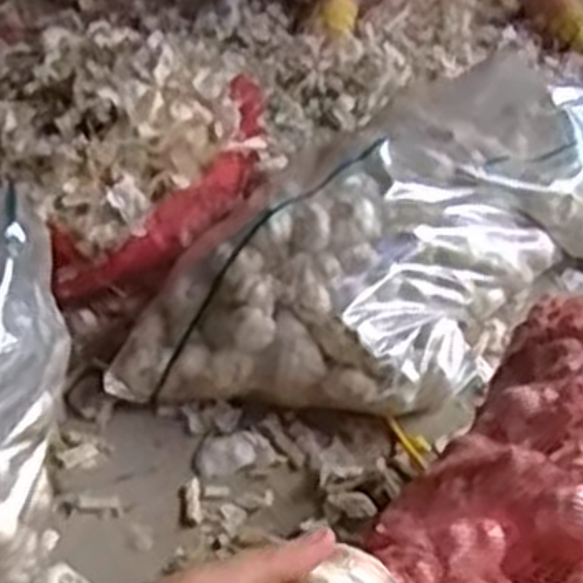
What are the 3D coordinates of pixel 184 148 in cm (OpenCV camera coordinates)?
(-11.8, -15.8, 130.5)

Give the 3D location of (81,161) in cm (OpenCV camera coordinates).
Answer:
(-22.4, -13.7, 125.7)

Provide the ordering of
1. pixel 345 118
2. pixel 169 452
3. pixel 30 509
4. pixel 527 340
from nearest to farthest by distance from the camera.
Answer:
pixel 30 509, pixel 527 340, pixel 169 452, pixel 345 118

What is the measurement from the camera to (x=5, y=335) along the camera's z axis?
1.922ft

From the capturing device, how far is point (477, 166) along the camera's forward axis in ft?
4.248

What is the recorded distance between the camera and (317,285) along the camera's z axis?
1119mm

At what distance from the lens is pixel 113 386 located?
44.24 inches

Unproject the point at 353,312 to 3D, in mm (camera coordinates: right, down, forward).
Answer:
(59, 20, 1086)

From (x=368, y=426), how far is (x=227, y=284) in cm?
19.8

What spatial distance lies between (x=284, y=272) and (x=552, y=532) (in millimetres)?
490

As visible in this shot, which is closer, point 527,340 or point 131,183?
point 527,340

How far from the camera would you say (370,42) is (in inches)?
68.58

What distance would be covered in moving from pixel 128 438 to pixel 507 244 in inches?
17.90

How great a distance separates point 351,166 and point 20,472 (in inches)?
24.36

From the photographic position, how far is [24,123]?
129.6 centimetres

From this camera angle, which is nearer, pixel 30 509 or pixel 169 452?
pixel 30 509

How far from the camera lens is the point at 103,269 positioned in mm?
1216

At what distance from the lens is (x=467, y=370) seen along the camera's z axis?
1170 mm

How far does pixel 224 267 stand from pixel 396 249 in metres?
0.179

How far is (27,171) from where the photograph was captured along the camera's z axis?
1267 mm

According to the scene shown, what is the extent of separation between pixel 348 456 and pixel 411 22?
0.971 meters

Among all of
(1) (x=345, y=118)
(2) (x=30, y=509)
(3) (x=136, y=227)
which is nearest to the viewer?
(2) (x=30, y=509)

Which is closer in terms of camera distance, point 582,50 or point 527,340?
point 527,340
